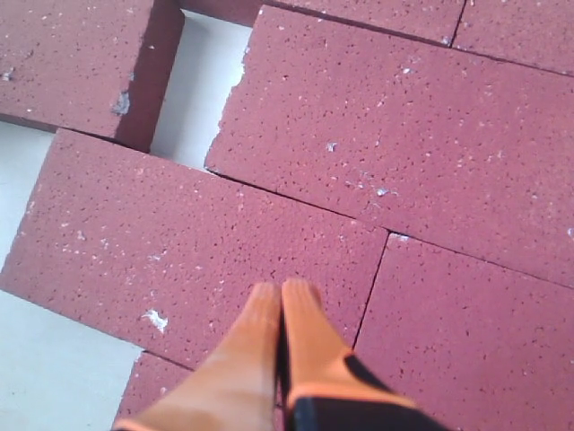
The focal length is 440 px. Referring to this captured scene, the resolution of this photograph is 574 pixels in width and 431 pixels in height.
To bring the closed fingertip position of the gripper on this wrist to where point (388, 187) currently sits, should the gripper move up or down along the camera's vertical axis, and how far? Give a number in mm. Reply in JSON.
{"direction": "up", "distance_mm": 38}

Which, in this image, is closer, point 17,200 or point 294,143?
point 294,143

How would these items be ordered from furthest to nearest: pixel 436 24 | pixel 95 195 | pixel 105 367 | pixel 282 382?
pixel 105 367, pixel 95 195, pixel 436 24, pixel 282 382

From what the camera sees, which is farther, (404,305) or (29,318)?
(29,318)

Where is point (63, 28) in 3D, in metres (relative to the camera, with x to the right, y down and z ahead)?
(-0.162, -0.123, 0.325)

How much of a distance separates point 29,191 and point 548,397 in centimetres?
38.6

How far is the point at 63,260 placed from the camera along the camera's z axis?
0.983 ft

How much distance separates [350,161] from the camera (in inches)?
10.90

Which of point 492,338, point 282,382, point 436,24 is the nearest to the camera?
point 282,382

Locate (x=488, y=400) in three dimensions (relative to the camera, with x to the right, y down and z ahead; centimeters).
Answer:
(11.1, 11.1, 24.6)

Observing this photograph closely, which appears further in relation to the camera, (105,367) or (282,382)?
(105,367)

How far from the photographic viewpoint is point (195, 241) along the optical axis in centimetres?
28.7

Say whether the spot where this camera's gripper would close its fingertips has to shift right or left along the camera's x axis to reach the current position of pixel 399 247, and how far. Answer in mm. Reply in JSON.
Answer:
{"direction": "right", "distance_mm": 68}

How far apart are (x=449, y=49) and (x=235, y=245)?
181 millimetres

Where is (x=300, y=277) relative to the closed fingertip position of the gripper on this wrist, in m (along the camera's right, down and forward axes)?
(0.010, 0.017, 0.152)

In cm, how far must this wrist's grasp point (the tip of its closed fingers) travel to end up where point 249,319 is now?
2.8

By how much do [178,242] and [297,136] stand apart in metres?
0.10

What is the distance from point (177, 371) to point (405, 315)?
14.4 cm

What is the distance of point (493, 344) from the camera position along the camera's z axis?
0.25m

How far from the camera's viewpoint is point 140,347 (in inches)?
12.31

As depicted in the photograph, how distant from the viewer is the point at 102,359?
1.103 ft

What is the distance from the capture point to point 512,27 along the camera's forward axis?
0.27 m

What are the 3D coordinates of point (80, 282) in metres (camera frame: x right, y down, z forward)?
(-0.136, 0.056, 0.296)

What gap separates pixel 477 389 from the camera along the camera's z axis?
9.74 inches

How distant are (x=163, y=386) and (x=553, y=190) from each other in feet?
0.85

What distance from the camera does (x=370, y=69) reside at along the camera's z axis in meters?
0.28

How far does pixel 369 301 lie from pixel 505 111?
0.14 m
